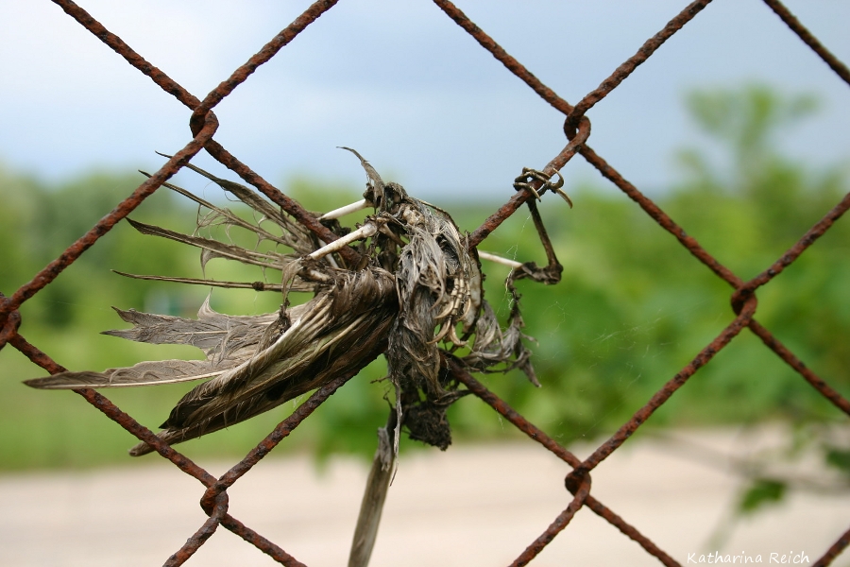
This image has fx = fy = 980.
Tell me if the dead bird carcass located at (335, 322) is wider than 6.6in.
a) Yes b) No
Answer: b
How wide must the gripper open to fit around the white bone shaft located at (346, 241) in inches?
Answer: 0.1in.
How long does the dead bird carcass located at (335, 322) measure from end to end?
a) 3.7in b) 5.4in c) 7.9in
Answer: b
